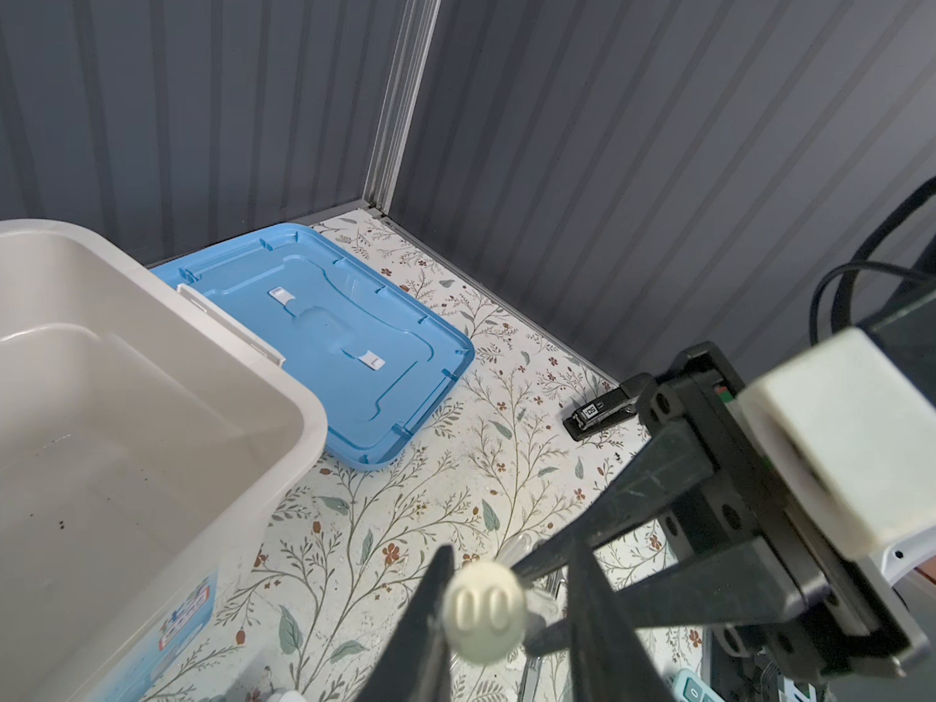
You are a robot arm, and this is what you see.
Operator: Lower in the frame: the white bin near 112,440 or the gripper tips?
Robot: the gripper tips
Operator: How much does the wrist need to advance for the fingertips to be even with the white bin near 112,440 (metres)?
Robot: 0.210 metres
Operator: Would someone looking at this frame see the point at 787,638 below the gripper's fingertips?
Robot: yes
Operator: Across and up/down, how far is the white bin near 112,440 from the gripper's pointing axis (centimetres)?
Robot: left: 31.9 centimetres, down: 14.6 centimetres
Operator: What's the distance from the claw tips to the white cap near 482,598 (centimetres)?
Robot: 1.4 centimetres
